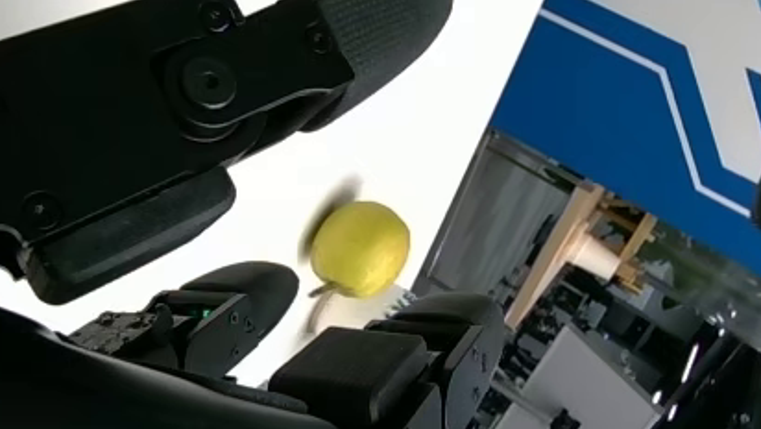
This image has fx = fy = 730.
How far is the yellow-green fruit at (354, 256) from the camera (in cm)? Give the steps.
Real size ≈ 7.1 cm
Edge pixels: (334, 288), (387, 208)
Apparent size = √((387 − 334)² + (288 − 208)²) = 96 px
Depth = focal length × real size ÷ apparent size = 730 × 7.1 ÷ 96 = 54.0 cm
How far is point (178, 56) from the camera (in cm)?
8.4
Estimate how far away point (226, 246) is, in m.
0.41
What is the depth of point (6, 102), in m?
0.07
